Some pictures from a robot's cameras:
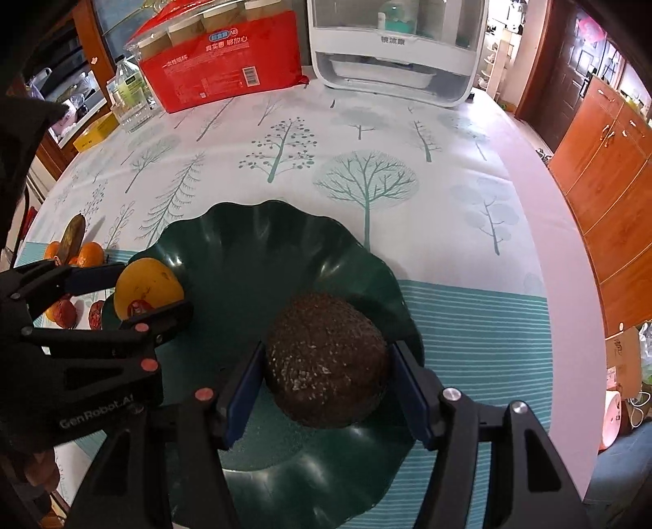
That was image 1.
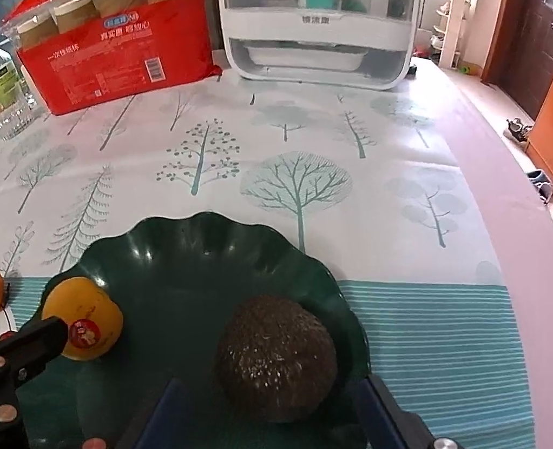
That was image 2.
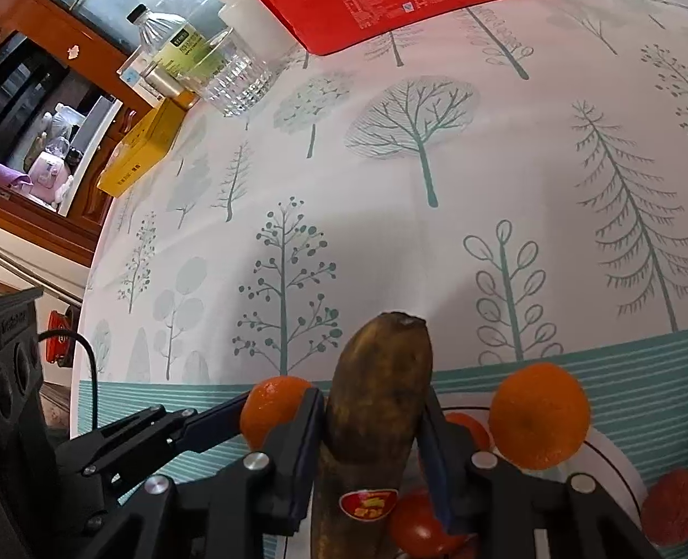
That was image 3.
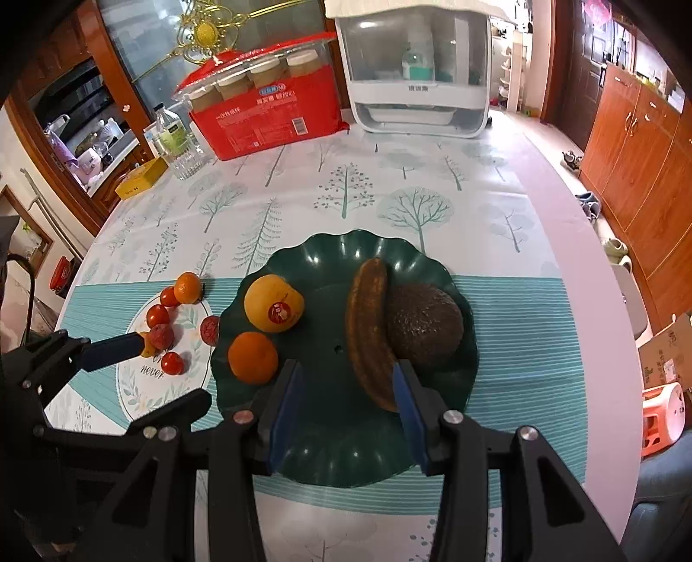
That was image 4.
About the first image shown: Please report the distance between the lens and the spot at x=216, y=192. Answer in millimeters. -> 224 millimeters
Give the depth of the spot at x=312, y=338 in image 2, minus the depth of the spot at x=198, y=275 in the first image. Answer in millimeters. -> -30 millimeters
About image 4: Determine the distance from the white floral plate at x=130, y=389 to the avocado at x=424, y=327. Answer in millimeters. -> 375 millimeters
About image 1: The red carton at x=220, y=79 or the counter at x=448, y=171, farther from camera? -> the red carton
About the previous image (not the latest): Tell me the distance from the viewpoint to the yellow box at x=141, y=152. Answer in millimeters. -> 415 millimeters
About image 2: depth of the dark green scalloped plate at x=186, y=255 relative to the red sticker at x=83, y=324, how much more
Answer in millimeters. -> 69 millimeters
